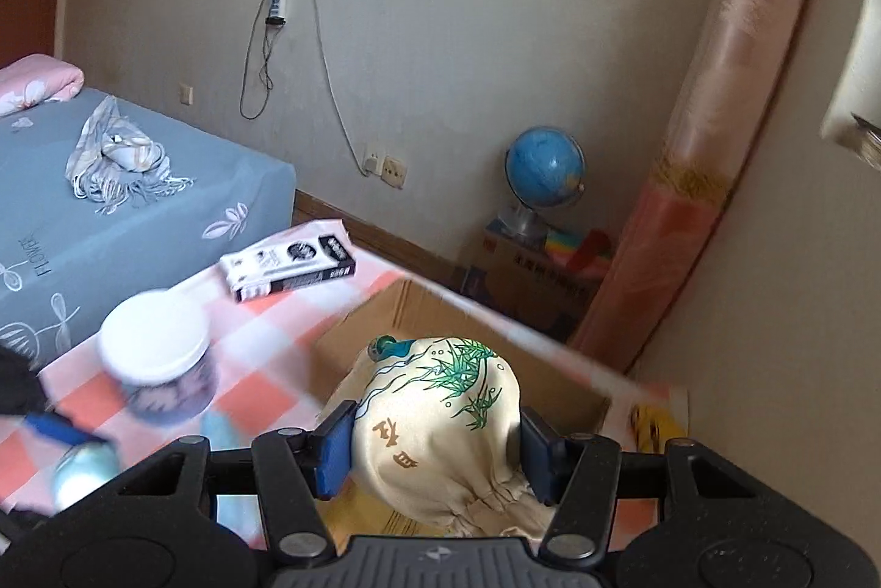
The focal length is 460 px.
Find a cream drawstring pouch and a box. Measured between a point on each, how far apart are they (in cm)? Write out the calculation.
Cream drawstring pouch: pixel (435, 433), depth ≈ 12.8 cm
Box: pixel (513, 276), depth ≈ 114.5 cm
Difference across the image ≈ 22.3 cm
Depth difference = 114.5 - 12.8 = 101.7 cm
Total distance = sqrt(difference across the image^2 + depth difference^2) = sqrt(22.3^2 + 101.7^2) = 104.1 cm
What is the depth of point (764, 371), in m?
0.346
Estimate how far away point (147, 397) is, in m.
0.309
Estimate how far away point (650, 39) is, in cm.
92.3
